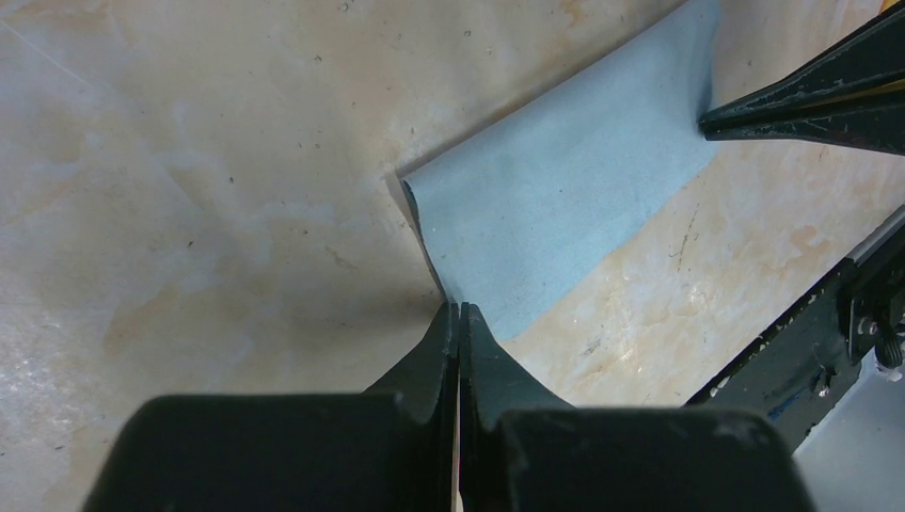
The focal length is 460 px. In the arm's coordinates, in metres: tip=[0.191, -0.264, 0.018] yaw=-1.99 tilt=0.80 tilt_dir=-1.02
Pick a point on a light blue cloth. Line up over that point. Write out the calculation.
Light blue cloth: pixel (548, 189)
Going straight down, the gripper lands at: (450, 310)
Error right in the picture: about 0.038 m
Error up in the picture: about 0.039 m
Picture right, in the arm's axes = (cos(yaw), sin(yaw)) = (cos(-1.99), sin(-1.99)) = (-0.407, -0.913)
Picture up, in the arm's axes = (-sin(yaw), cos(yaw)) = (0.913, -0.407)
Move = error right * picture right + error up * picture up = 0.038 * (-0.407, -0.913) + 0.039 * (0.913, -0.407) = (0.020, -0.051) m
Goal = tip + move = (0.191, -0.264) + (0.020, -0.051) = (0.211, -0.315) m
Distance to move = sqrt(0.020^2 + (-0.051)^2) = 0.055 m
Lined up before the move (within 0.02 m)? 0.055 >= 0.02, so no
